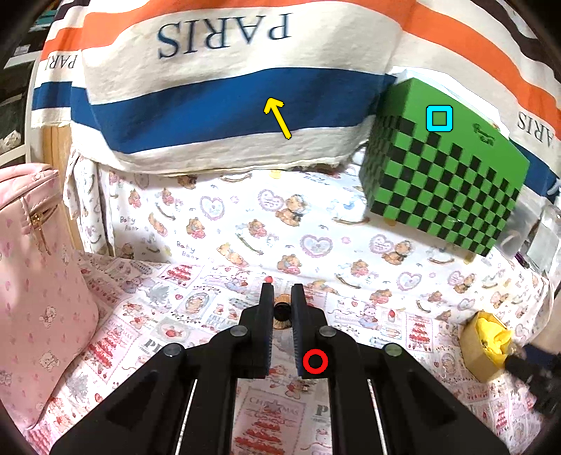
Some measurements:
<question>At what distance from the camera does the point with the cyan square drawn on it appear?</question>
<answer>About 12.3cm</answer>
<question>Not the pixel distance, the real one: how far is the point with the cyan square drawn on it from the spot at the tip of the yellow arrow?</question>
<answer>About 15.1cm</answer>
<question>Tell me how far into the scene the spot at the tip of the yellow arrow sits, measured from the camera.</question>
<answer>About 16.4cm</answer>
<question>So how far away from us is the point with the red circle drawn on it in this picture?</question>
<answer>About 6.3cm</answer>
